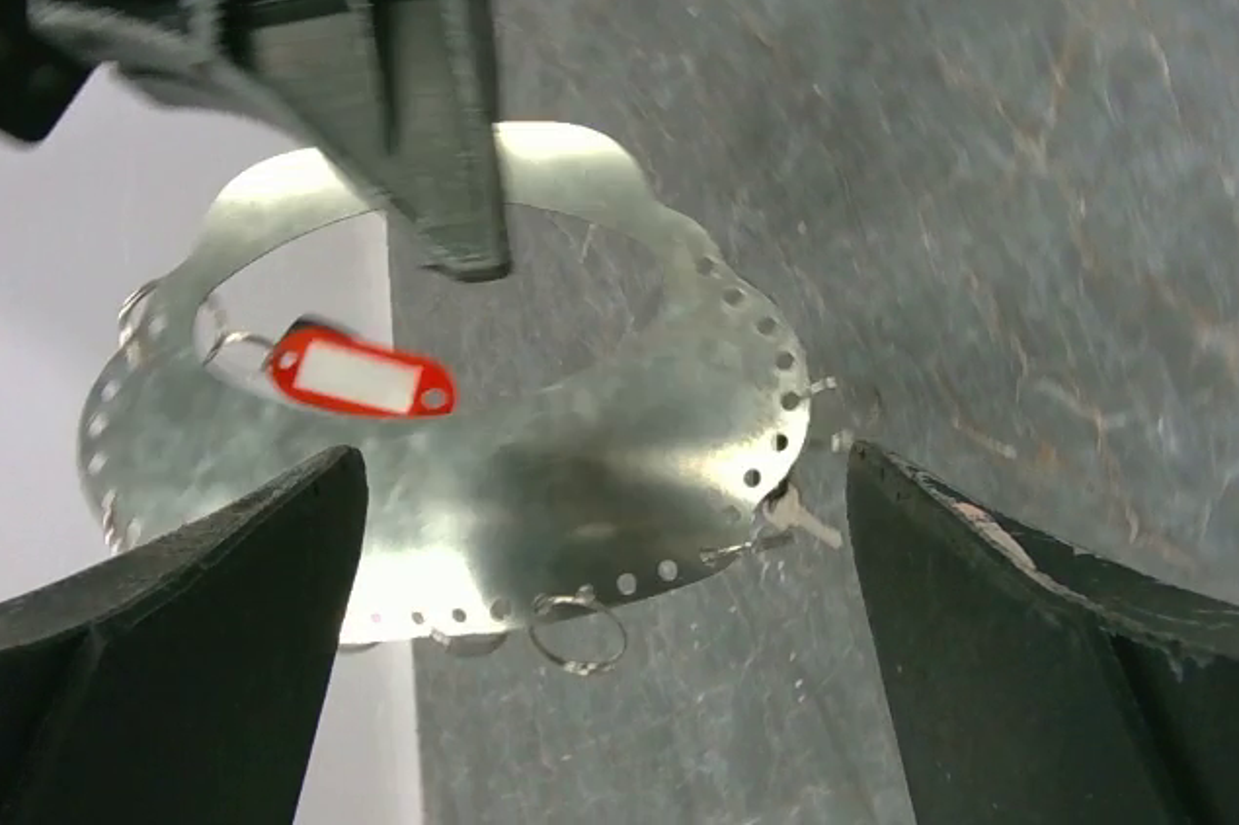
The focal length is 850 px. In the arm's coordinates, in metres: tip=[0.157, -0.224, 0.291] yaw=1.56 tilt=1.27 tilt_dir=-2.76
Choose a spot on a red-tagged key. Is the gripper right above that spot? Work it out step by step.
Red-tagged key: at (356, 377)
Where the gripper would land: (776, 474)
Offset right in the picture ≈ -0.087 m
Offset up in the picture ≈ 0.027 m
Picture right, in the arm's axes = (cos(yaw), sin(yaw)) = (cos(1.56), sin(1.56)) = (0.011, 1.000)
Picture up, in the arm's axes = (-sin(yaw), cos(yaw)) = (-1.000, 0.011)
Move = offset right × picture right + offset up × picture up = -0.087 × (0.011, 1.000) + 0.027 × (-1.000, 0.011) = (-0.028, -0.087) m
New position = tip + move = (0.157, -0.224) + (-0.028, -0.087) = (0.129, -0.311) m
Length of the move = √((-0.028)² + (-0.087)²) = 0.091 m
Lined up (within 0.02 m)? 0.091 ≥ 0.02, so no
